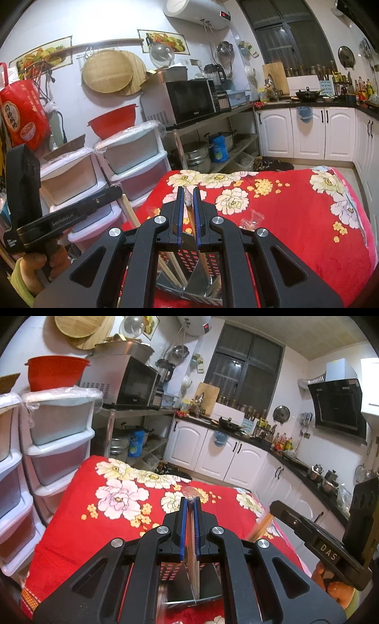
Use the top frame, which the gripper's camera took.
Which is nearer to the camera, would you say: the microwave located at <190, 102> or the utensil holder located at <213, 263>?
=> It looks like the utensil holder is nearer.
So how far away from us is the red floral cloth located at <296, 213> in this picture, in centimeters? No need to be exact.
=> Maybe 28 centimeters.
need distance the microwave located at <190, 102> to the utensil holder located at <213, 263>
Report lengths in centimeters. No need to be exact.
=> I'd say 83 centimeters.
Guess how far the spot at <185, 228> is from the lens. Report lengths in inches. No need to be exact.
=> I'd say 15 inches.
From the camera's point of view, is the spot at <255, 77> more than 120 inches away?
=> No
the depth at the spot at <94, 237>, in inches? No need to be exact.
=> About 20 inches from the camera.
